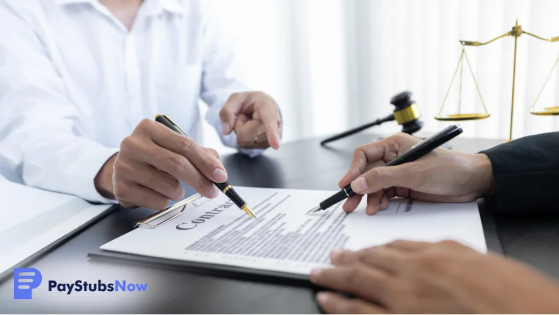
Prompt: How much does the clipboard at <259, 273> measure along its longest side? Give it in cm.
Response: roughly 26.7 centimeters

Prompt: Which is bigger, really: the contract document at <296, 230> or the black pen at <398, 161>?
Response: the contract document

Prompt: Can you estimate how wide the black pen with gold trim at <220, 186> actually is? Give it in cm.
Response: roughly 1.0 centimeters

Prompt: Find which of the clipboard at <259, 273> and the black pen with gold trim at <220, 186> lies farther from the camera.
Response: the black pen with gold trim

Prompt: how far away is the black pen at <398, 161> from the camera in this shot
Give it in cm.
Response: roughly 42.7 centimeters

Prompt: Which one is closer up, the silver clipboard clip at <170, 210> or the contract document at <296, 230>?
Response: the contract document

